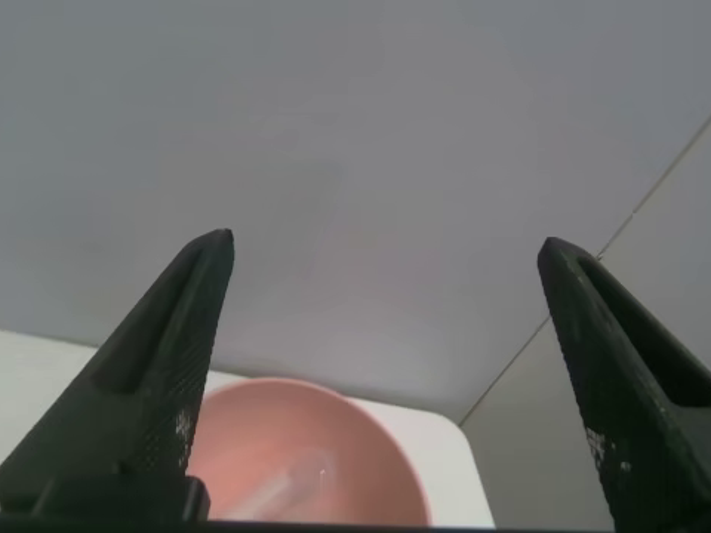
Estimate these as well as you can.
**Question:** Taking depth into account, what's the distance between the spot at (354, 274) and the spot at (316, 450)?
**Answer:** 0.118 m

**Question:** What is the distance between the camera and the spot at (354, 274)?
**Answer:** 0.337 m

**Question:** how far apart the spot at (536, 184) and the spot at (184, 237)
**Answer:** 0.228 m

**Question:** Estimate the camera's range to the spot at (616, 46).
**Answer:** 0.266 m

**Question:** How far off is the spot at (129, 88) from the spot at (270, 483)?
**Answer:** 0.236 m

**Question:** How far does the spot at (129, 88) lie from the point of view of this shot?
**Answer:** 0.250 m

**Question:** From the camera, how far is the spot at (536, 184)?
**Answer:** 0.311 m

